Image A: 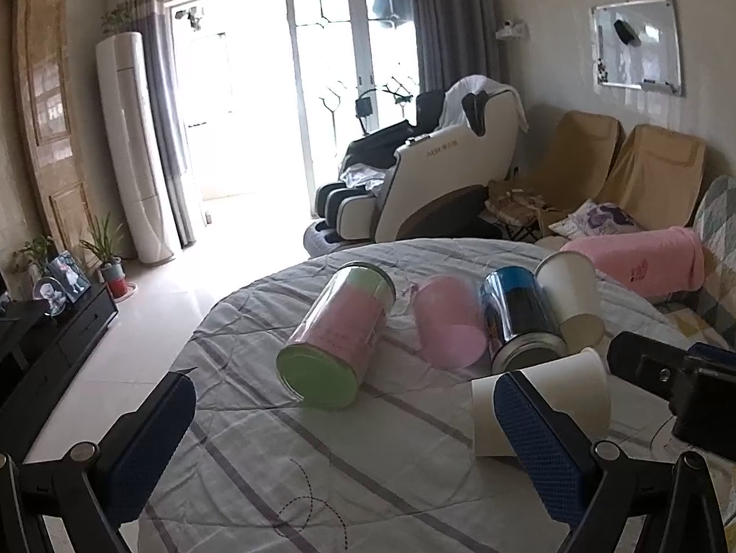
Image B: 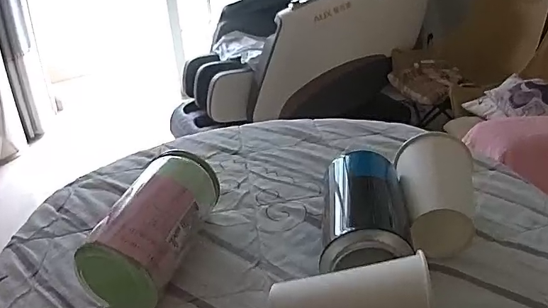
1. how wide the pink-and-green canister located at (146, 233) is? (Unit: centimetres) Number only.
6.3
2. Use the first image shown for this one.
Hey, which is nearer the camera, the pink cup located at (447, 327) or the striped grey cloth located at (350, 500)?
striped grey cloth
